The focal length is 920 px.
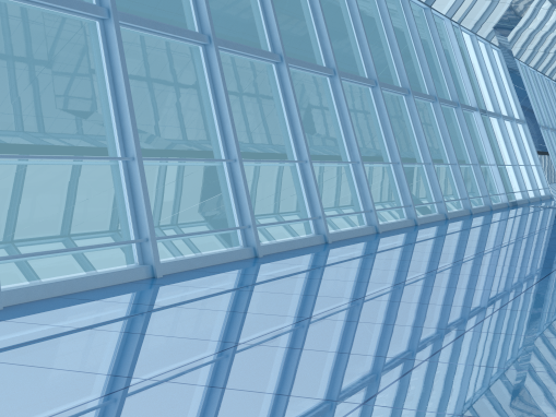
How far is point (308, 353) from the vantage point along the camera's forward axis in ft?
17.5

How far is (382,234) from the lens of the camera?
13725 millimetres

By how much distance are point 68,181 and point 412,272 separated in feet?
115

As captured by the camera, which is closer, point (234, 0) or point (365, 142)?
point (365, 142)

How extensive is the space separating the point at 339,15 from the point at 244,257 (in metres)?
25.1

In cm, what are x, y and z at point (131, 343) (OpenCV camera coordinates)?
(-77, 66, 554)

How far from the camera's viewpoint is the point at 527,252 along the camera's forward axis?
11.2 m

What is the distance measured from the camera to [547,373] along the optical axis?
490 centimetres

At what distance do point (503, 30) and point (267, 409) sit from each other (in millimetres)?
20692

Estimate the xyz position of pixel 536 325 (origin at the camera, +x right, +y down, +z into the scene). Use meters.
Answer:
(1.59, 0.68, 6.26)

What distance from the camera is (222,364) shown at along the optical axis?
5044 mm

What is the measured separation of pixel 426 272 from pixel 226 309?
288cm

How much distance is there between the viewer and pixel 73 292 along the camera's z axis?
7.45m

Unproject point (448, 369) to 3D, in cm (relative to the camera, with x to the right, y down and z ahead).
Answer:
(82, 72, 497)

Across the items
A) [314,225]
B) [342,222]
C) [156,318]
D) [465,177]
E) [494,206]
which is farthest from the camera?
[465,177]

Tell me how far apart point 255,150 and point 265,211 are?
2108mm

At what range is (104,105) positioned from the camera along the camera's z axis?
1627 inches

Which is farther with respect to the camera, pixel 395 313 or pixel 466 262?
pixel 466 262

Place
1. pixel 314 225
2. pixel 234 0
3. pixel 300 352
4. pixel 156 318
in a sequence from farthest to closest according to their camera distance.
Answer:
pixel 234 0
pixel 314 225
pixel 156 318
pixel 300 352

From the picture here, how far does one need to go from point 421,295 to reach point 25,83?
4003 cm

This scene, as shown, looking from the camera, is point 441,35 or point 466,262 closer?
point 466,262

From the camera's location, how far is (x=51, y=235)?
4341 centimetres

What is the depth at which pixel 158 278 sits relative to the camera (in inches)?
329
